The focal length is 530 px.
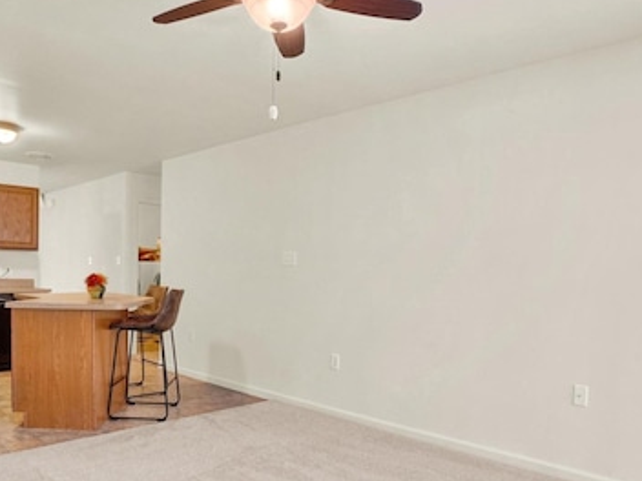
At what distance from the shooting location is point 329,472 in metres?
2.95

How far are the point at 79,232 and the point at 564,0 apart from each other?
6.90 meters

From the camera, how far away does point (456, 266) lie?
11.8 ft

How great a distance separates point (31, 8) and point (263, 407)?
3.25m

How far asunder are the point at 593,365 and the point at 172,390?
343 cm

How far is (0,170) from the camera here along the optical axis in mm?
5824

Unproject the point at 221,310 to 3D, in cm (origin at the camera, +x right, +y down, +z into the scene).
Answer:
(-102, 71, 520)

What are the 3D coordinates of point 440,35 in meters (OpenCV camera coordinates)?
(0.62, -1.08, 2.95)

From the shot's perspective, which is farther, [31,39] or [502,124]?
[502,124]

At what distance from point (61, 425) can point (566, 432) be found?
3279mm

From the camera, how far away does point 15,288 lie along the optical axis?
578 centimetres

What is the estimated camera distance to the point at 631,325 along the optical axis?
2.94 m

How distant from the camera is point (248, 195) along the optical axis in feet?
16.4

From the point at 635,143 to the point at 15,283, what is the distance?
6038mm

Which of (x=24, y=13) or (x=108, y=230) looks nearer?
(x=24, y=13)

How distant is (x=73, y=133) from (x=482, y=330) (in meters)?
3.92

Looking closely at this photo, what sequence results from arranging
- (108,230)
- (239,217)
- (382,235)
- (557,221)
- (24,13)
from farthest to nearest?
(108,230), (239,217), (382,235), (557,221), (24,13)

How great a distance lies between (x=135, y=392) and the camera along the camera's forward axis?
4.67 metres

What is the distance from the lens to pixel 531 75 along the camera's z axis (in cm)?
339

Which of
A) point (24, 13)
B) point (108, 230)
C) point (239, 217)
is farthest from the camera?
point (108, 230)

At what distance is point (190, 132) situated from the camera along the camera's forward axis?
4.82 metres

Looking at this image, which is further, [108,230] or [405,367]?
[108,230]

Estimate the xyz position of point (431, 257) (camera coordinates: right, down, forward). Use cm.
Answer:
(74, 13, 372)
